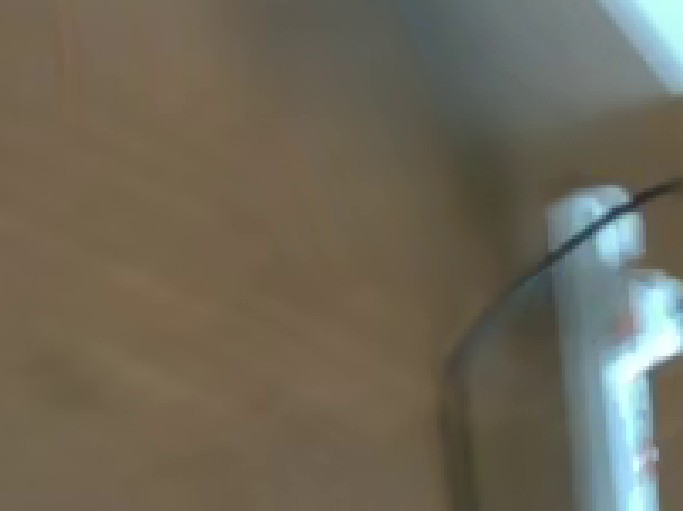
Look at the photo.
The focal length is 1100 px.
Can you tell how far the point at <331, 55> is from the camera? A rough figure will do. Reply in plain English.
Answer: About 42 centimetres from the camera.
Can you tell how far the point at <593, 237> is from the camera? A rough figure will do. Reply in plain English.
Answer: About 62 centimetres from the camera.
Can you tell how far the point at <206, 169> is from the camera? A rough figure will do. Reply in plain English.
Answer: About 34 centimetres from the camera.
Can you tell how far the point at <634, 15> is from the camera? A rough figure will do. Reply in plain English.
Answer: About 86 centimetres from the camera.
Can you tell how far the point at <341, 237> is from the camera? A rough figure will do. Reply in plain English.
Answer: About 41 centimetres from the camera.
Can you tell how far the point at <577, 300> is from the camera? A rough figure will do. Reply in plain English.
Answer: About 62 centimetres from the camera.
